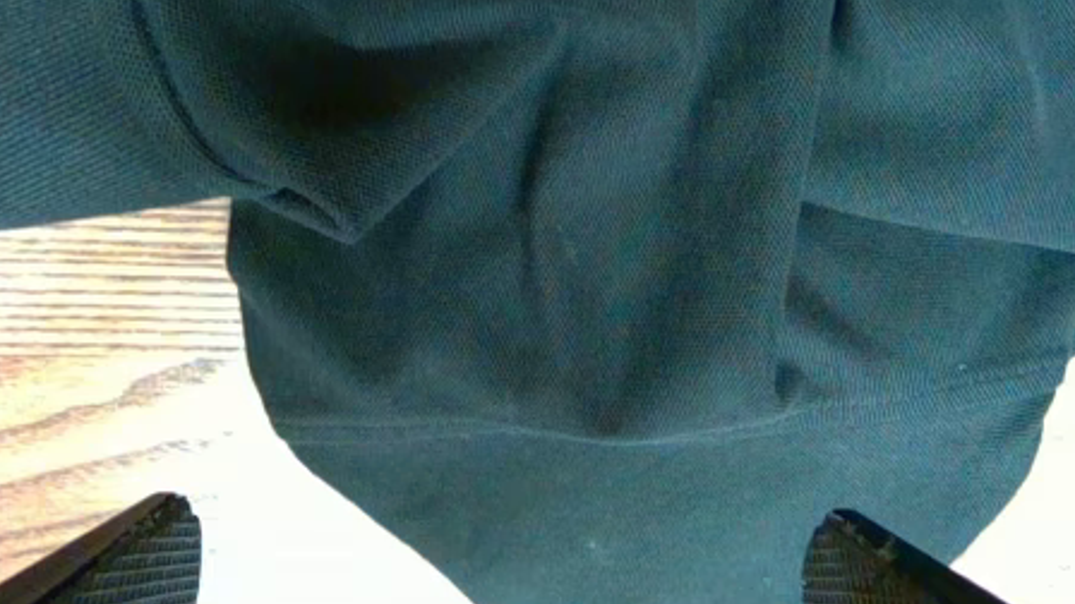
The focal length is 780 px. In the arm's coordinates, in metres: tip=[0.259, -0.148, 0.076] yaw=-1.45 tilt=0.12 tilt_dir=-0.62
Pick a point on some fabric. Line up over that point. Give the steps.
Fabric: at (711, 130)
Going straight down, the gripper lands at: (479, 315)
Offset right in the image ≈ 0.044 m
Offset up in the image ≈ 0.037 m
Image right, in the arm's axes = (cos(yaw), sin(yaw)) = (cos(-1.45), sin(-1.45)) = (0.121, -0.993)
Image up, in the arm's axes = (-sin(yaw), cos(yaw)) = (0.993, 0.121)
Move = offset right × image right + offset up × image up = 0.044 × (0.121, -0.993) + 0.037 × (0.993, 0.121) = (0.042, -0.039) m
New position = tip + move = (0.259, -0.148) + (0.042, -0.039) = (0.301, -0.187) m
Length of the move = √(0.042² + (-0.039)²) = 0.057 m
Already lined up (within 0.02 m)? 0.057 ≥ 0.02, so no
